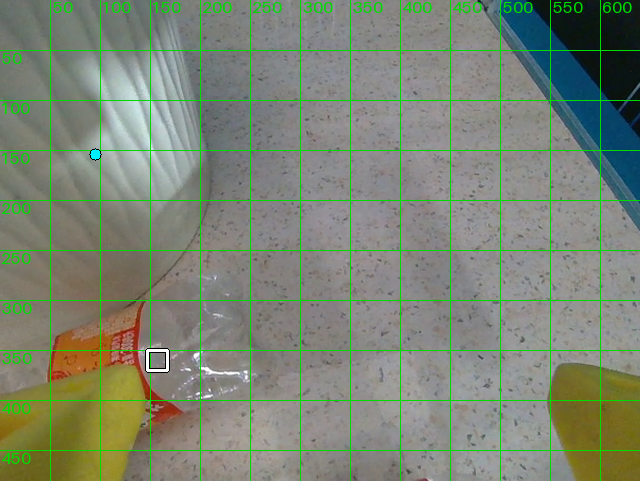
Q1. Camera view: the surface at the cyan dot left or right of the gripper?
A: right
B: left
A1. B: left

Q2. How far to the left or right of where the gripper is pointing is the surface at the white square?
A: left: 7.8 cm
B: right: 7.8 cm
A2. A: left: 7.8 cm

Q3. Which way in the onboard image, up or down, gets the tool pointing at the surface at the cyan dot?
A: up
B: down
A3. A: up

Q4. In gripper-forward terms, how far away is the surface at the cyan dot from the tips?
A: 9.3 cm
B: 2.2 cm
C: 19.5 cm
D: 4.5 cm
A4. A: 9.3 cm

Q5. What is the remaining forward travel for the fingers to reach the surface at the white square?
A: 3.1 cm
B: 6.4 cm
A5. B: 6.4 cm

